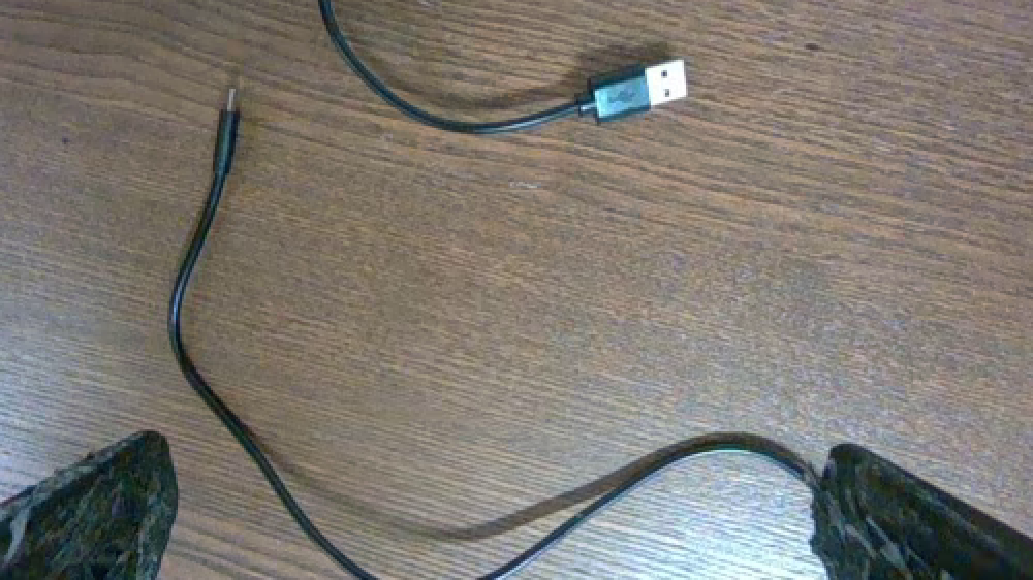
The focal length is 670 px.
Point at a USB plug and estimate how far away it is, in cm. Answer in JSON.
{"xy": [639, 87], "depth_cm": 20.6}
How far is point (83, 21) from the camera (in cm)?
22.8
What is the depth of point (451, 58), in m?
0.22
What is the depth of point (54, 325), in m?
0.23
